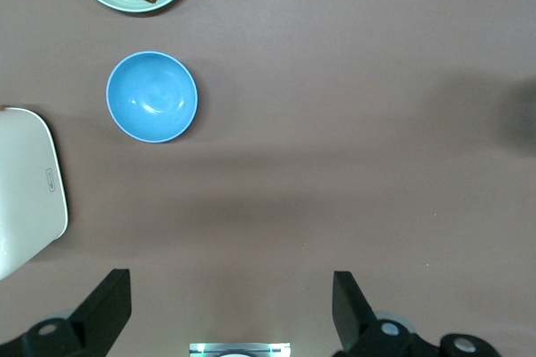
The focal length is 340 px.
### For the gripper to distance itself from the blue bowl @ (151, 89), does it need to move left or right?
right

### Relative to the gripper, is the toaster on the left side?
yes

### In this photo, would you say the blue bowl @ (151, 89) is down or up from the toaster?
up

